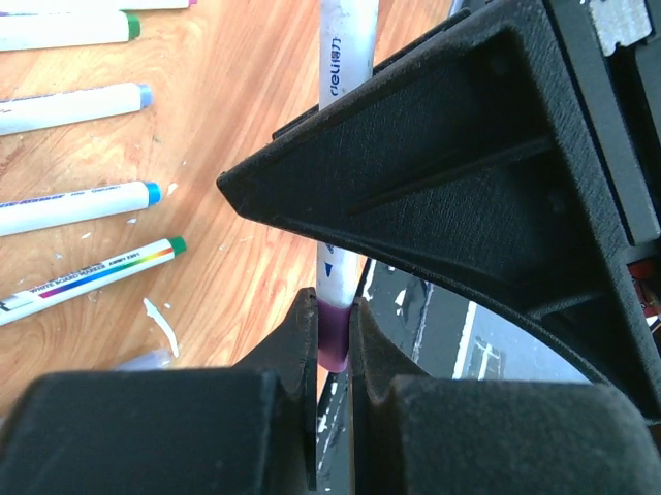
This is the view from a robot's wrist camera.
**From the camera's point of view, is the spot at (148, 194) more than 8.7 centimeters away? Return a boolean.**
True

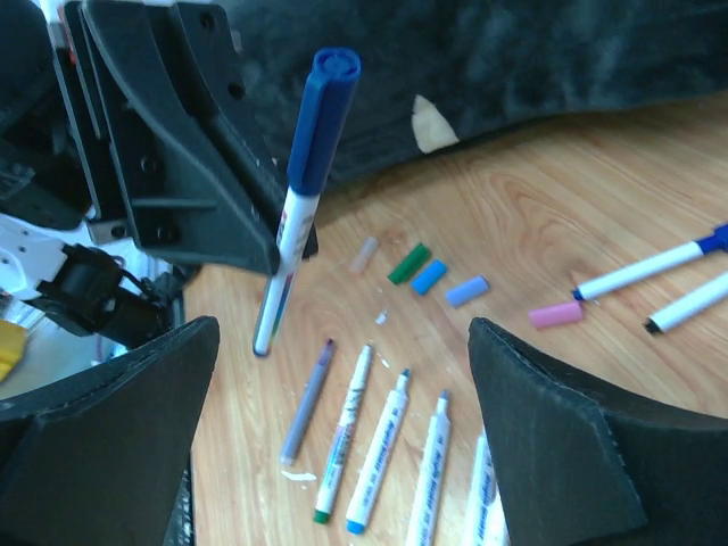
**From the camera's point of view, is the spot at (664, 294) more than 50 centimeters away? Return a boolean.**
False

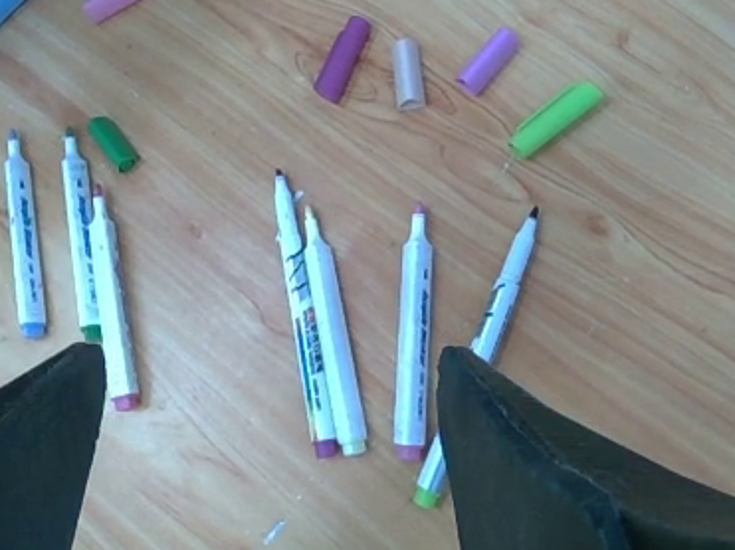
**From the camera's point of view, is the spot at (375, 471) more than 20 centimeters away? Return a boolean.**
True

